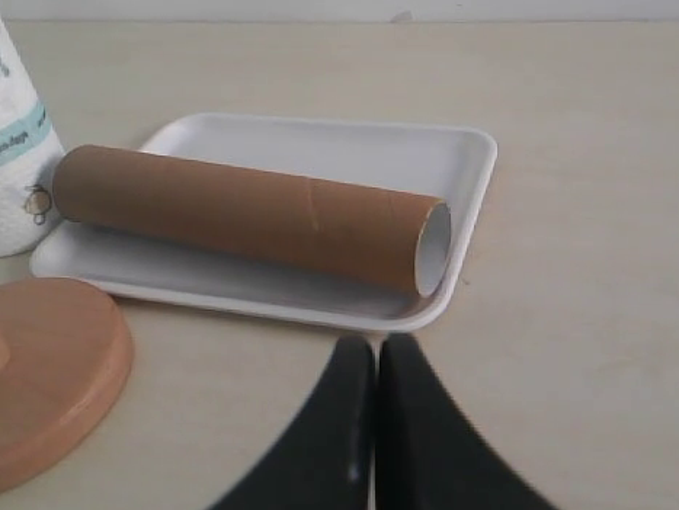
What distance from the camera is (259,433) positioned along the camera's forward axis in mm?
343

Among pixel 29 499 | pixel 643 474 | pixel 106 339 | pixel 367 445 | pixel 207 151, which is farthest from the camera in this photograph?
pixel 207 151

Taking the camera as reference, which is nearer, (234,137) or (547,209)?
(547,209)

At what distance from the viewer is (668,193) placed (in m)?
0.424

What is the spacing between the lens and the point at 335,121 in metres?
0.536

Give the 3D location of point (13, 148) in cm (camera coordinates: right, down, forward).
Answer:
(-20.1, -6.7, 45.7)

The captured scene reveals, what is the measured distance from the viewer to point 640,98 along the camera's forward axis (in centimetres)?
51.5

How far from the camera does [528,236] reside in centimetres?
41.7

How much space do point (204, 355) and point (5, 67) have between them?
0.712 ft

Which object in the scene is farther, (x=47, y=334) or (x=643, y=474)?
(x=47, y=334)

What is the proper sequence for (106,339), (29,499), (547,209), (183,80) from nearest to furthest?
(29,499) < (106,339) < (547,209) < (183,80)

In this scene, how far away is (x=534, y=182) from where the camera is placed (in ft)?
1.495

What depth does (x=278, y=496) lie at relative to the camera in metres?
0.074

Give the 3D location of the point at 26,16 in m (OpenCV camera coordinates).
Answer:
(-0.370, -0.284, 0.861)

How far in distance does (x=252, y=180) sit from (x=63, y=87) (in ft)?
1.258

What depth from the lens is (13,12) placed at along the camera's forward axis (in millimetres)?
865

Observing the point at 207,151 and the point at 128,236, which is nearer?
the point at 128,236

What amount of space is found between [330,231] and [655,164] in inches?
8.94

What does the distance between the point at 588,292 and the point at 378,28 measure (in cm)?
41.6

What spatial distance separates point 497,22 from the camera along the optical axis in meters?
0.660

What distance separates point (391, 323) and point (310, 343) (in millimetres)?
45

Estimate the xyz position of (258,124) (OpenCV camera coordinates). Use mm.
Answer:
(-64, -103, 561)

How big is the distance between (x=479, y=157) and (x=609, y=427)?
21.7 cm
